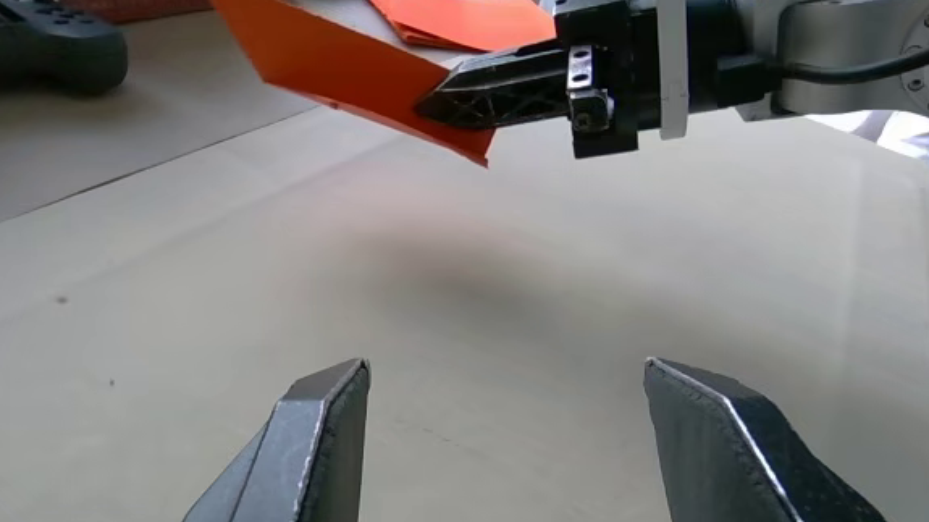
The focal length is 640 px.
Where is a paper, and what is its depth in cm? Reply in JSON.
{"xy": [396, 83], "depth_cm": 27.8}
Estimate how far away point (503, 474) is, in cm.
22.2
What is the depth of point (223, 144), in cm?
35.4
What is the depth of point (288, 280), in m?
0.28
